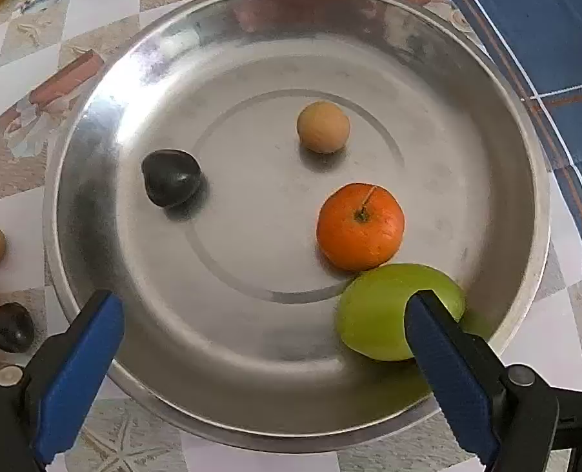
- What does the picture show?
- It shows a view from above of a shiny round metal tray on a patterned surface, with a dark fruit, a small tan round item, an orange citrus fruit and a green fruit in it, and a gripper's blue and black fingers at the lower edge.
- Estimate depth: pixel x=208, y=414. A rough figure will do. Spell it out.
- One hundred thirty-six millimetres.
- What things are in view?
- A round metal tray, a dark plum-like fruit, a small tan ball-shaped item, an orange citrus fruit, a green fruit, two gripper fingers, a patterned surface, blue tiles, and a dark round item and part of a tan one at the left edge.
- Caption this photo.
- A gripper reaches over a metal tray holding a few colorful fruits and a small tan ball-shaped item.
